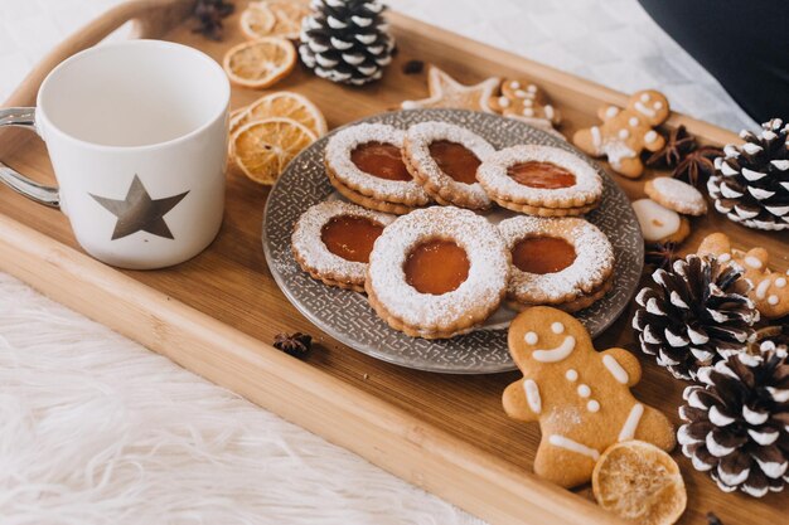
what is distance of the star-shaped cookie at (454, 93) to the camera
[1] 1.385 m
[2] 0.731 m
[2] 0.731 m
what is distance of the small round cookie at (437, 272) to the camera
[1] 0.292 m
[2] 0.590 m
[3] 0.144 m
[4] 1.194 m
[2] 0.590 m
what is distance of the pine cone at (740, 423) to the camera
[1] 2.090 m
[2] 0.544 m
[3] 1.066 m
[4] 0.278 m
[2] 0.544 m
